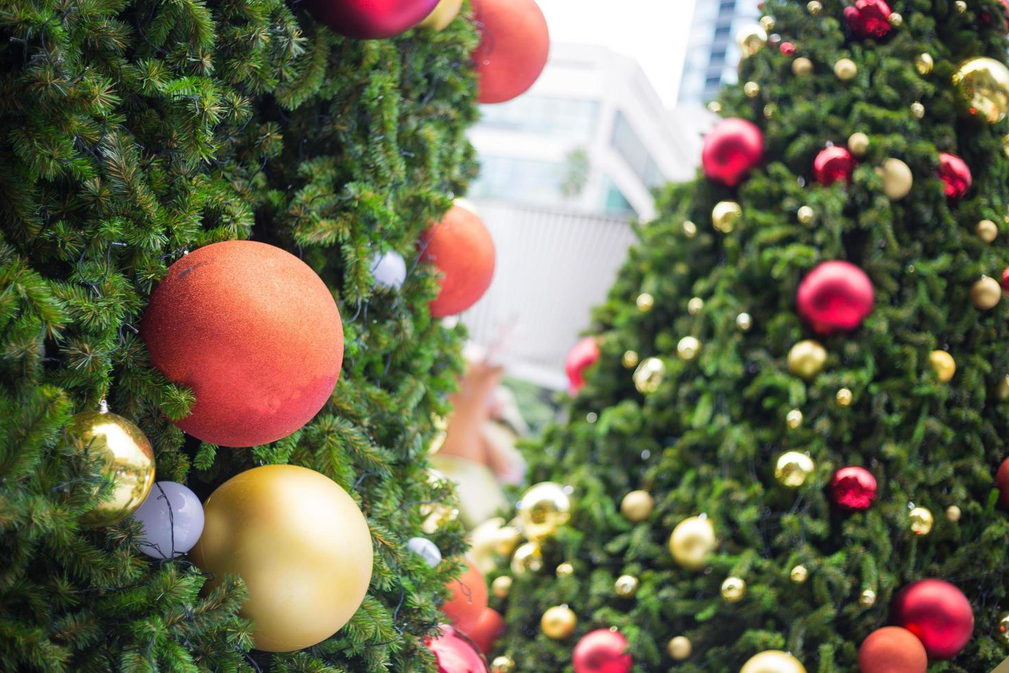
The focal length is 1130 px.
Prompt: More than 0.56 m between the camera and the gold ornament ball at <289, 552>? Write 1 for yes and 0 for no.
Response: 1

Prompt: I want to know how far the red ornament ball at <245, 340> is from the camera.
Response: 108.0 cm

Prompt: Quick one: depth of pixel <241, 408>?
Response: 109.6 cm

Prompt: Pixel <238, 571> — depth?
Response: 112.2 cm

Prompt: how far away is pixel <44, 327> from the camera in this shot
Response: 95.8 cm

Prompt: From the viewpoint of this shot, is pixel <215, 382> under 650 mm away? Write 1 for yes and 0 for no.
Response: 0

